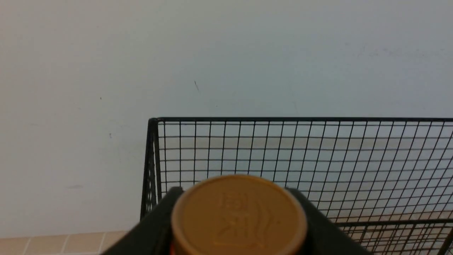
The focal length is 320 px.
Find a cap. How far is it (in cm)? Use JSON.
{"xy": [238, 215], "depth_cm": 8.1}
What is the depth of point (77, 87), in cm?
33.2
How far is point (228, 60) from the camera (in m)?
0.337
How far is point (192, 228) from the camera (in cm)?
7.8
